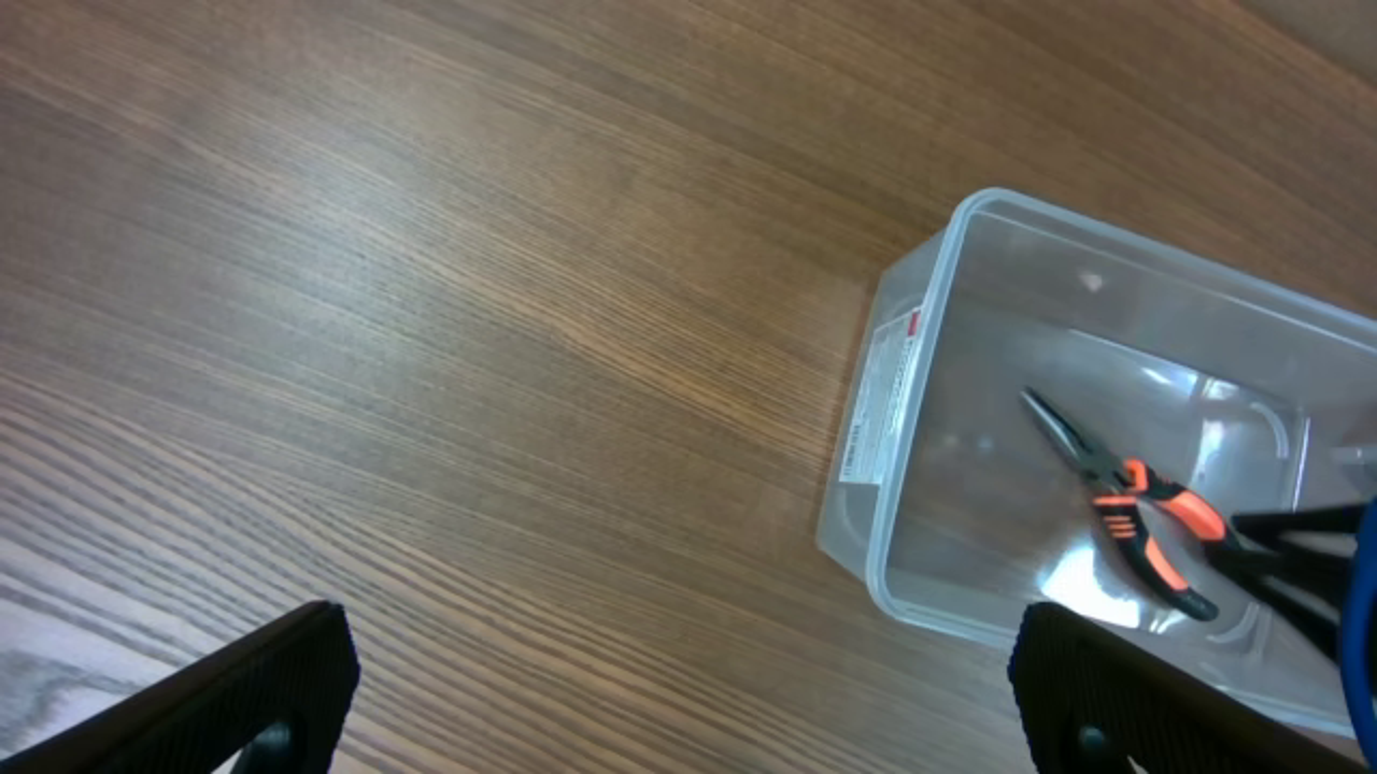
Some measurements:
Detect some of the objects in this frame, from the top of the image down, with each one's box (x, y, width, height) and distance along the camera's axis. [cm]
- clear plastic bin: [818, 189, 559, 544], 38.3 cm
- orange and black pliers: [1022, 389, 217, 232], 39.0 cm

